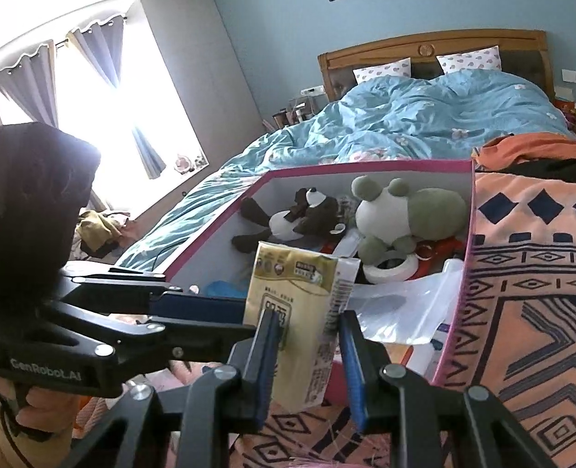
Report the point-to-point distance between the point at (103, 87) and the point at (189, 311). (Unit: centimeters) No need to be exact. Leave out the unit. 266
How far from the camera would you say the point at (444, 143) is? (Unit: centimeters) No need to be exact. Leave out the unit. 82
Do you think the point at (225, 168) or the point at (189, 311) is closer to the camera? point at (189, 311)
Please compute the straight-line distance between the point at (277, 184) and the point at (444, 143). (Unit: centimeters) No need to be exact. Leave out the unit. 71
